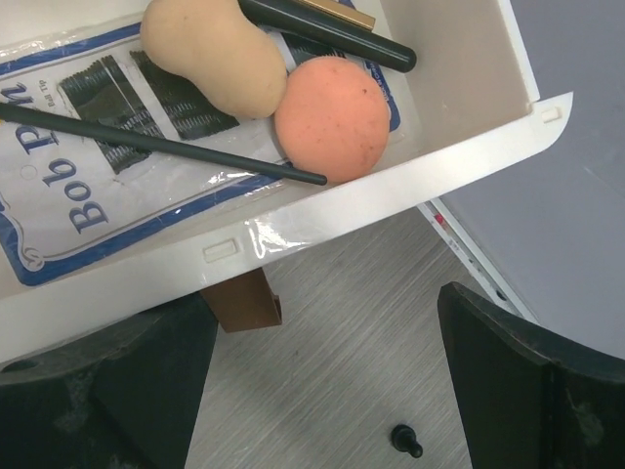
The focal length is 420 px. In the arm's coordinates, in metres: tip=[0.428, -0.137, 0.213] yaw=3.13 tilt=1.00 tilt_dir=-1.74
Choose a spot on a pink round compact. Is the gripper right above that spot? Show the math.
Pink round compact: pixel (333, 112)
Going straight down, the gripper lands at: (275, 287)
Offset right in the image ~ 0.007 m
Offset up in the image ~ 0.075 m
Image right, in the arm's axes = (cos(yaw), sin(yaw)) = (cos(3.13), sin(3.13)) = (-1.000, 0.012)
Image up, in the arm's axes = (-sin(yaw), cos(yaw)) = (-0.012, -1.000)
Move = offset right * image right + offset up * image up = 0.007 * (-1.000, 0.012) + 0.075 * (-0.012, -1.000) = (-0.008, -0.075) m
Goal = tip + move = (0.428, -0.137) + (-0.008, -0.075) = (0.420, -0.212) m
Length of the move = sqrt((-0.008)**2 + (-0.075)**2) = 0.075 m
Lined up (within 0.02 m)? 0.075 >= 0.02, so no
